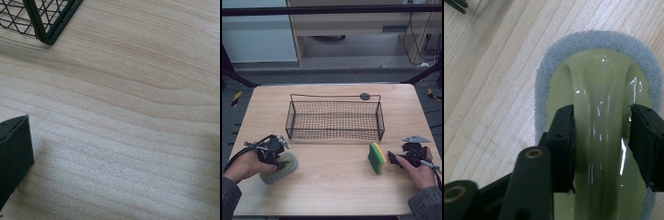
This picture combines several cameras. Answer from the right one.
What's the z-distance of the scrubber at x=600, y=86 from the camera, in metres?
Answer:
around 0.090 m
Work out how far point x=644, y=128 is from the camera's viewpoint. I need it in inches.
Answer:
around 3.0 in
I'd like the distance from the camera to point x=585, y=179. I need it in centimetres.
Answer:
around 8.7 cm
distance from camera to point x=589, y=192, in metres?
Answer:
around 0.086 m
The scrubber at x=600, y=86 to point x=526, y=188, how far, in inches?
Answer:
around 2.2 in
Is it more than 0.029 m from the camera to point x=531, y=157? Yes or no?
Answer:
yes
